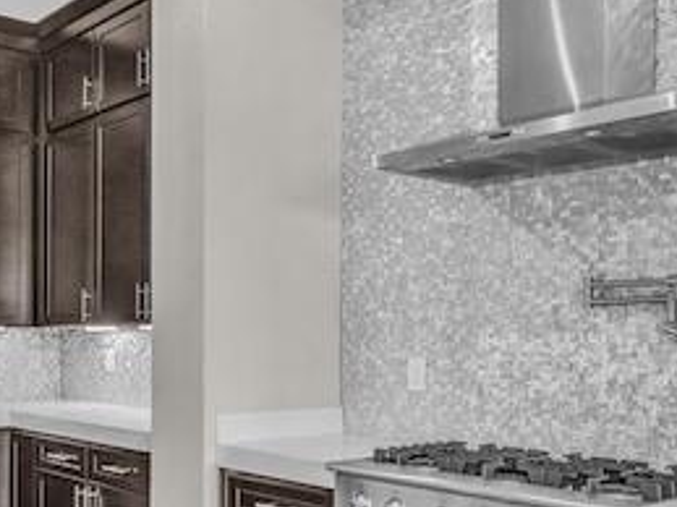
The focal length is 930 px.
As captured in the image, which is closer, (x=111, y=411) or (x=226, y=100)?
(x=226, y=100)

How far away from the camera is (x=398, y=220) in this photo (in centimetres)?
350

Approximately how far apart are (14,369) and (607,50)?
11.8 feet

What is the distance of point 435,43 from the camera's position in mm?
3466

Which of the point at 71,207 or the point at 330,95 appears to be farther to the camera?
the point at 71,207

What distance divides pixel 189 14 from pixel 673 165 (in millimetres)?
1709

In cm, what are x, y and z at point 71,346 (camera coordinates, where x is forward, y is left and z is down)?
(509, 152, 52)

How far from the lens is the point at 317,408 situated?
3574 mm

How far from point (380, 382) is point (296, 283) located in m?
0.49

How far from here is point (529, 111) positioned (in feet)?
9.23

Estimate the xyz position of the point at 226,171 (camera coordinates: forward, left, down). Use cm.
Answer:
(334, 41, -29)

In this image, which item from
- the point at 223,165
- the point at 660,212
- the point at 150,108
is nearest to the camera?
the point at 660,212

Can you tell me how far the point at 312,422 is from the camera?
3539mm

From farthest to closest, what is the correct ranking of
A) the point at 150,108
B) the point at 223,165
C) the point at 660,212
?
the point at 150,108 > the point at 223,165 > the point at 660,212

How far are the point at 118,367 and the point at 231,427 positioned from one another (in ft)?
5.48

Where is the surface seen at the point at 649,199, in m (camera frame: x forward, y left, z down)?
(2.85, -0.87, -0.14)

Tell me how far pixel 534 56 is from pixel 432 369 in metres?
1.12

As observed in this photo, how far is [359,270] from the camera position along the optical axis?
11.9 feet

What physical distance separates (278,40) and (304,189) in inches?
22.2

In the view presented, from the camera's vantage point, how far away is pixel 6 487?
4.34m

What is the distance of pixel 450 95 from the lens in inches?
134

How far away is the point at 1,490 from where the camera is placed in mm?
4322

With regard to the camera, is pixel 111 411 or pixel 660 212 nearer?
pixel 660 212
